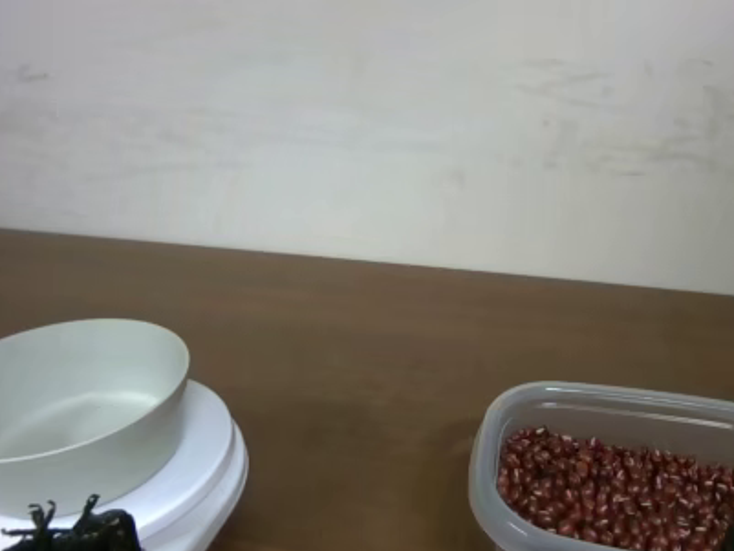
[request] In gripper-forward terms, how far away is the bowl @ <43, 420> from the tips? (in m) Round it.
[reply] approx. 0.20 meters
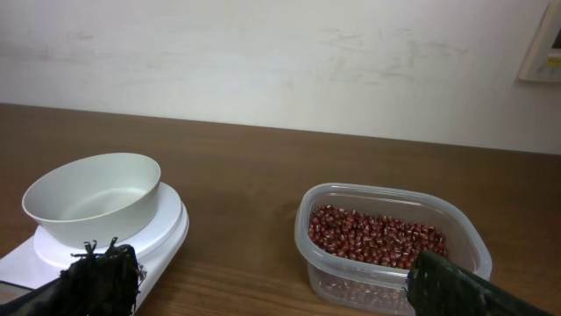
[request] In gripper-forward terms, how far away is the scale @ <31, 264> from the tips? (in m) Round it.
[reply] approx. 0.13 meters
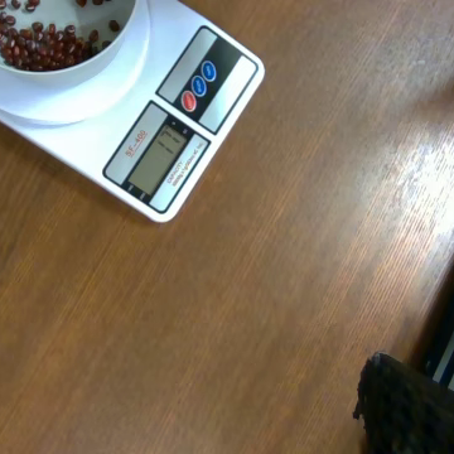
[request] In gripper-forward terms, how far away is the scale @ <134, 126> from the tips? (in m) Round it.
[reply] approx. 0.24 meters
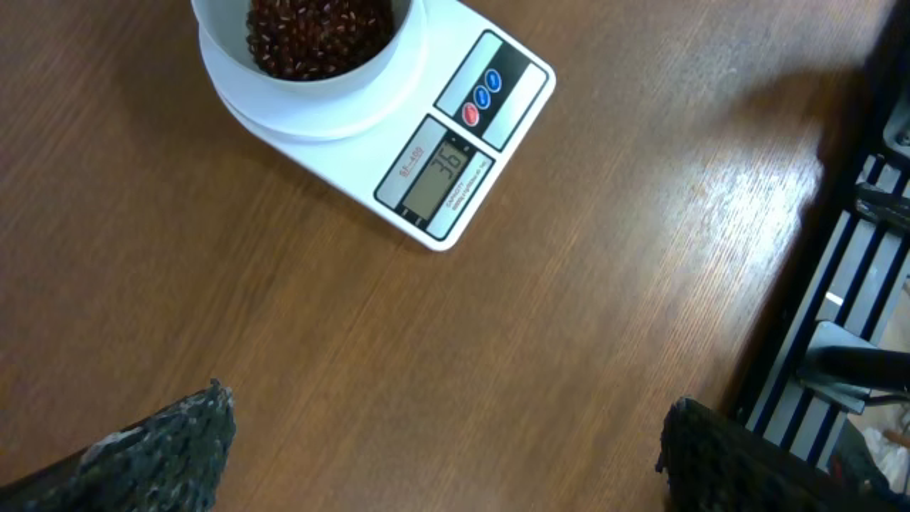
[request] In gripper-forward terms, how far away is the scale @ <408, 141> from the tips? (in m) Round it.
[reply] approx. 0.24 meters
